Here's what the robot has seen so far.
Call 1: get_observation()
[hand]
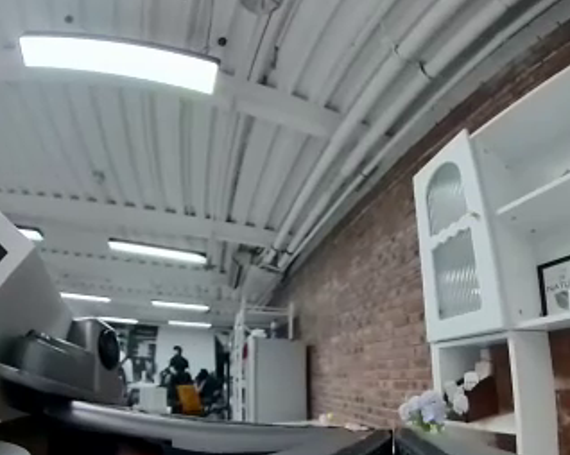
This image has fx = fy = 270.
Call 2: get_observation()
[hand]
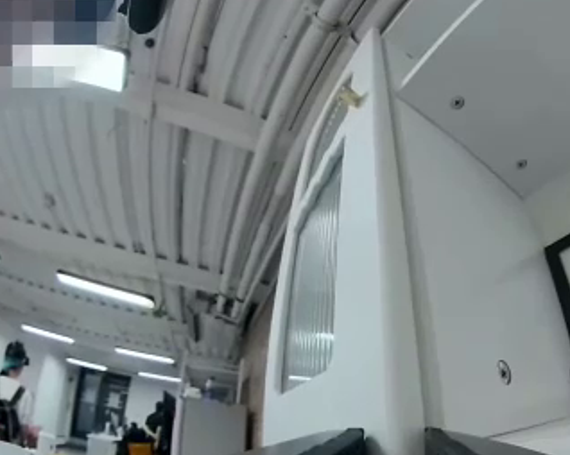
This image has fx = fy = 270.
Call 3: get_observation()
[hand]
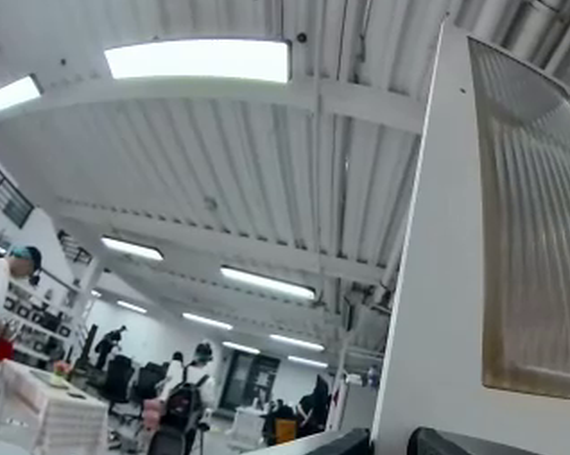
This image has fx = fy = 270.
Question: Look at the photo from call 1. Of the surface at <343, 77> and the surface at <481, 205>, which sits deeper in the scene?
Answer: My answer is the surface at <343, 77>.

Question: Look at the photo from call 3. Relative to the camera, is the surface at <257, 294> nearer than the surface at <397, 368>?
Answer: no

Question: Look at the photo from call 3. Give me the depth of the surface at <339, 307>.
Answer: 3.89m or so.

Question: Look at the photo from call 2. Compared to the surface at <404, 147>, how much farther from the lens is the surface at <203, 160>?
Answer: Depth difference is 1.92m.

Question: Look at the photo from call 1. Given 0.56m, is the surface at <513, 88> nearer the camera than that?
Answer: no

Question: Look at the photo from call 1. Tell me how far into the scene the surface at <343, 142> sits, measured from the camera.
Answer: Approximately 1.71m.

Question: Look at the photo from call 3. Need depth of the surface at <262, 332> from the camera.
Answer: About 4.54m from the camera.

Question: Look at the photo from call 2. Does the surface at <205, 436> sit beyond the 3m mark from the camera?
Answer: no

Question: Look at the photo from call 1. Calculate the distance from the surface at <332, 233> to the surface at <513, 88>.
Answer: About 1.97m, straight-line.

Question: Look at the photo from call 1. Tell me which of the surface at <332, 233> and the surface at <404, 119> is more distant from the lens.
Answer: the surface at <332, 233>

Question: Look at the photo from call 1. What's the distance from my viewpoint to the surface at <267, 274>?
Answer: 4.09m.

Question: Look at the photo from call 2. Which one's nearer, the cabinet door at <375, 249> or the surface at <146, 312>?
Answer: the cabinet door at <375, 249>

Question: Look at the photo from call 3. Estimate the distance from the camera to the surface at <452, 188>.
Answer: It's 0.14m away.

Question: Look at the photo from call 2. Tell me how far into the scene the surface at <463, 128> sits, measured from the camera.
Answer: It's about 0.26m away.

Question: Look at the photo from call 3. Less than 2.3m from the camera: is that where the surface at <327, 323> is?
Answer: no

